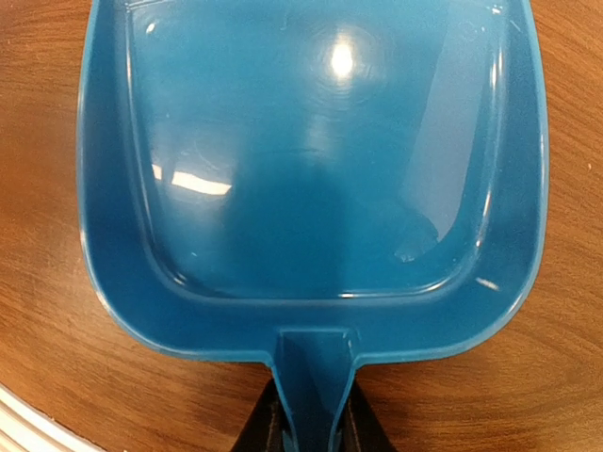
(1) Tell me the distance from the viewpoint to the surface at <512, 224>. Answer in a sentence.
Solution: It's 79 mm away.
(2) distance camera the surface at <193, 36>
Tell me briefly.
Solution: Approximately 83 mm.
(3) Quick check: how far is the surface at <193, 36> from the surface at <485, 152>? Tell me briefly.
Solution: Just about 97 mm.
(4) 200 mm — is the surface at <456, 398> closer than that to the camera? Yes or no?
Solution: Yes
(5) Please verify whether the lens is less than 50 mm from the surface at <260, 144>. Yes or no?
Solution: No
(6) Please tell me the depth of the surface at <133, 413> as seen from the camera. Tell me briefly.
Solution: 95 mm from the camera.
